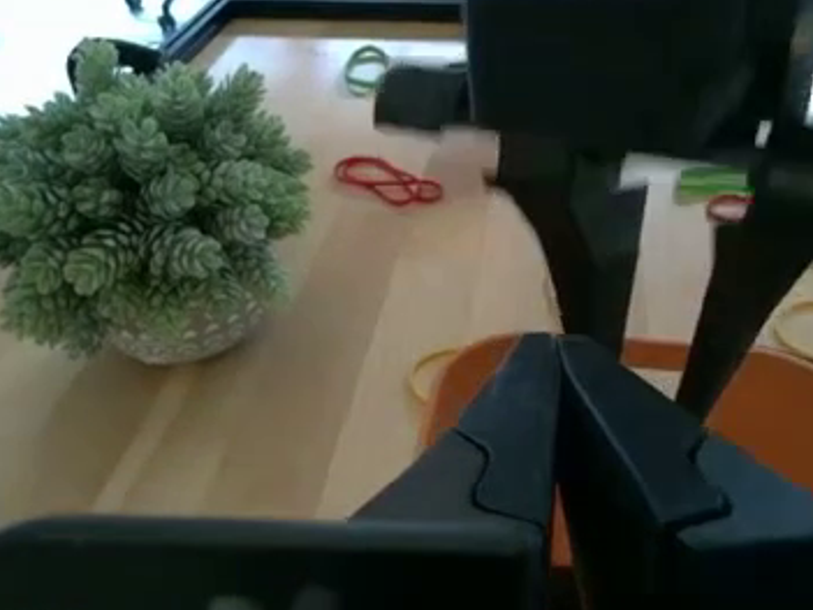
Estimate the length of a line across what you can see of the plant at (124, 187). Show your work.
True size: about 11.9 cm
Edge pixels: (96, 349), (144, 78)
Size in the image = sqrt((144 - 96)^2 + (349 - 78)^2) = 275 px
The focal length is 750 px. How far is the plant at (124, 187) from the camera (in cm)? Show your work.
Depth = focal length * true size / size in the image = 750 * 11.9 / 275 = 32.5 cm
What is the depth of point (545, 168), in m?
0.195
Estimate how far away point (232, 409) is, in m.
0.351
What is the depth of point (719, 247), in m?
0.185
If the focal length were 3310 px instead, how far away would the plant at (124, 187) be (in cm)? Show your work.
Depth = focal length * true size / size in the image = 3310 * 11.9 / 275 = 143.2 cm
